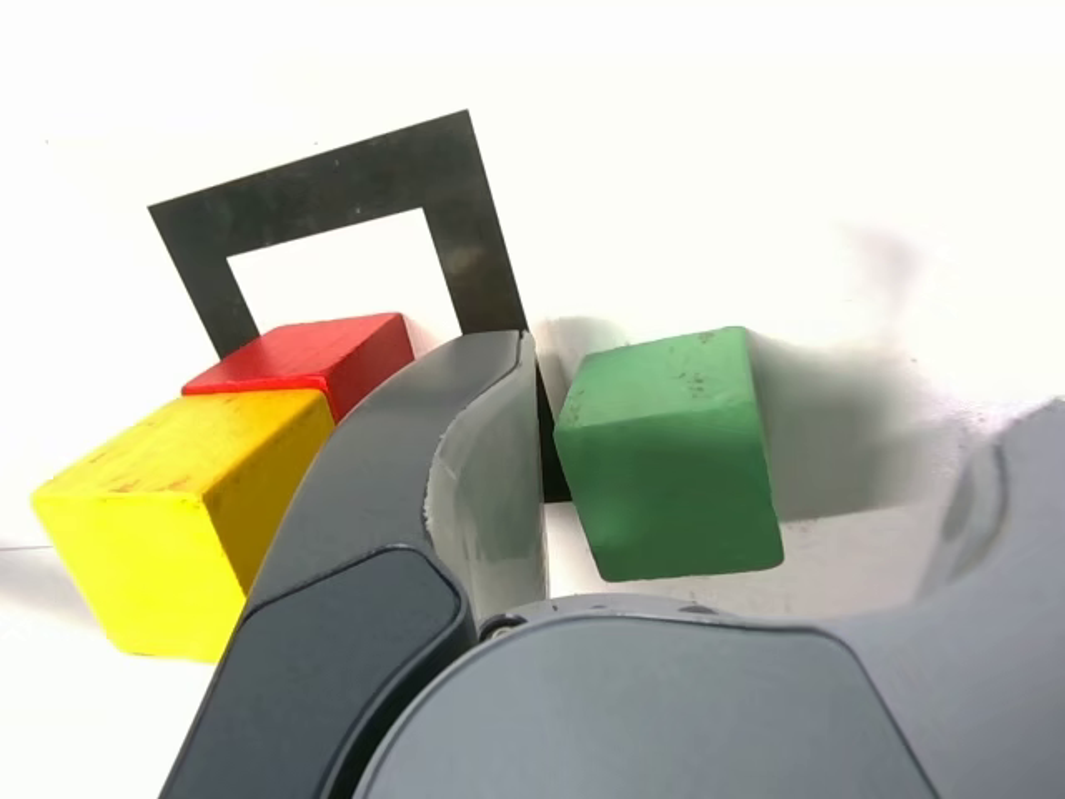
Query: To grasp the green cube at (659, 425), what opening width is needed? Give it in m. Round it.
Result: approximately 0.04 m
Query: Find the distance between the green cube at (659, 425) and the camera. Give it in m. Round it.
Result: approximately 0.12 m
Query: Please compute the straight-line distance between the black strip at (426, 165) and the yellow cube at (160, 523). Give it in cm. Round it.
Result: approximately 10 cm
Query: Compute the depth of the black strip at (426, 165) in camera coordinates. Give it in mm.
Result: approximately 153 mm
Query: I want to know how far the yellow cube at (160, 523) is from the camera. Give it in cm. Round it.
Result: approximately 11 cm
